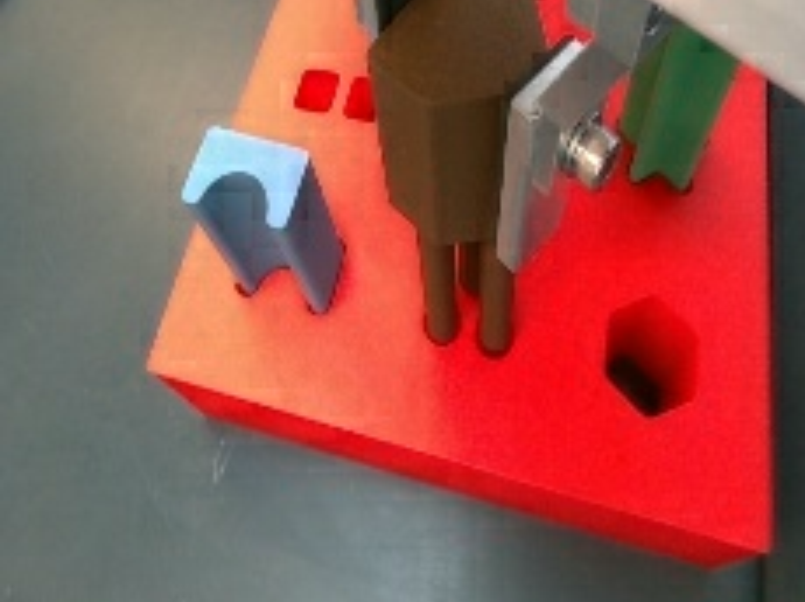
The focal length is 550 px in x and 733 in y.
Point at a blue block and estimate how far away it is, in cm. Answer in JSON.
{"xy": [274, 190], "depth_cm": 17.5}
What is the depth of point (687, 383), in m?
0.205
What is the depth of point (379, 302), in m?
0.214
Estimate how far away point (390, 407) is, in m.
0.200
